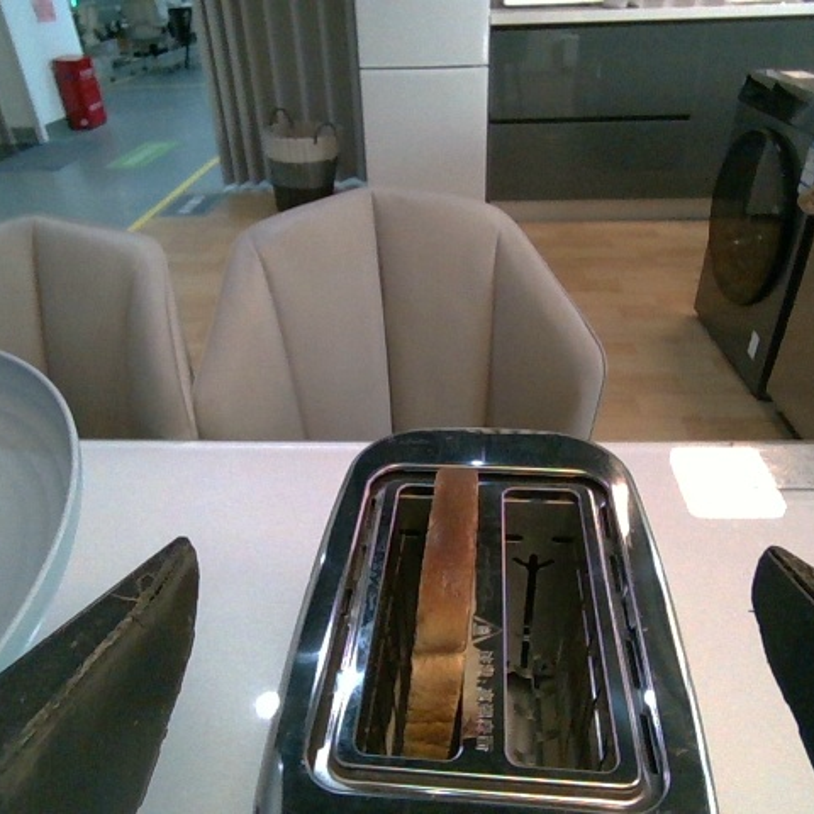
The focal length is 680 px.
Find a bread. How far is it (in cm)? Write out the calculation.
Position in the image: (441, 611)
Edges: (418, 611), (472, 617)
Size in pixels = √((472 - 418)² + (617 - 611)²) = 54 px
Actual size ≈ 1.9 cm
Depth = focal length × actual size / size in pixels = 680 × 1.9 / 54 = 23.9 cm
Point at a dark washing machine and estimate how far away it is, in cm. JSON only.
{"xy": [799, 185], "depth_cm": 183.4}
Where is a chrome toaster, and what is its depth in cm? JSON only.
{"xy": [648, 713], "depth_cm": 23.9}
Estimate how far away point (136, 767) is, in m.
0.083
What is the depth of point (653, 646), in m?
0.260
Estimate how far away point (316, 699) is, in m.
0.245
